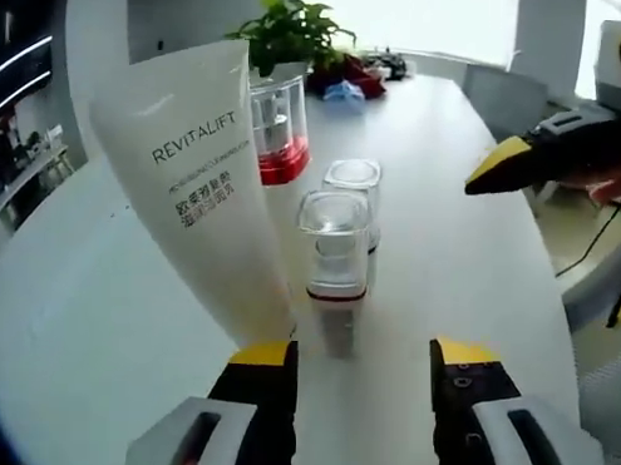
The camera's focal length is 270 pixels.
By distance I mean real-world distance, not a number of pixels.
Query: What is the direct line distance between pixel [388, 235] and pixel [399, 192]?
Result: 3.4 inches
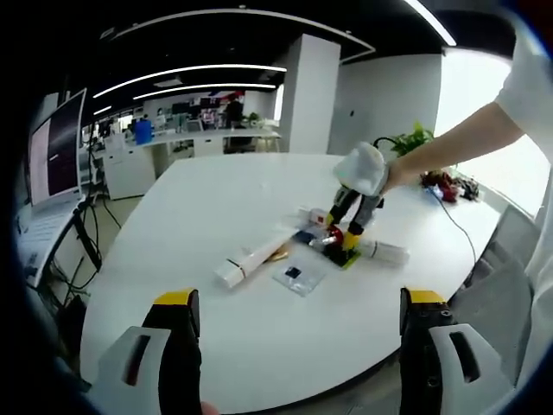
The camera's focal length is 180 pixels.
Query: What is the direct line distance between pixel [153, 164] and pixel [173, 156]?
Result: 53.5 inches
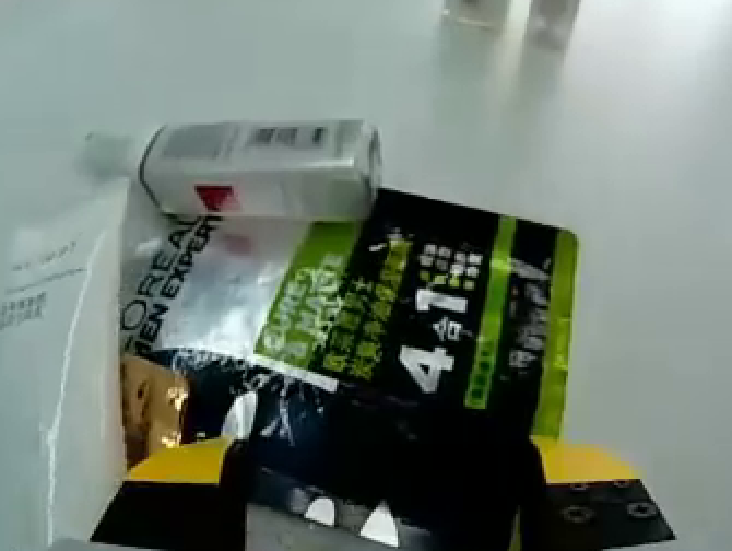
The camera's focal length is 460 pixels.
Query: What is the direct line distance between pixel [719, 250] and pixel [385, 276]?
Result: 5.8 inches
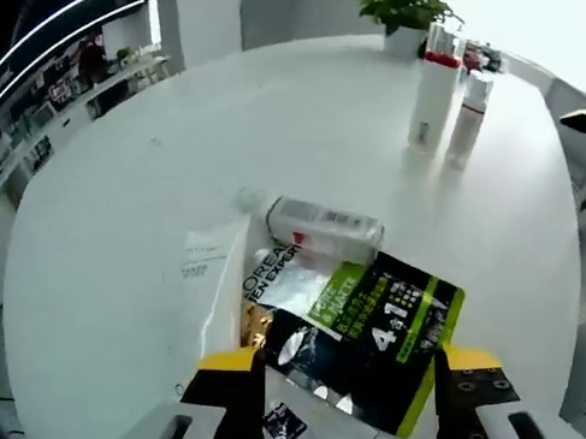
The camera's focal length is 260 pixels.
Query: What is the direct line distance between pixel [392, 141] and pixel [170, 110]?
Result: 18.2 inches
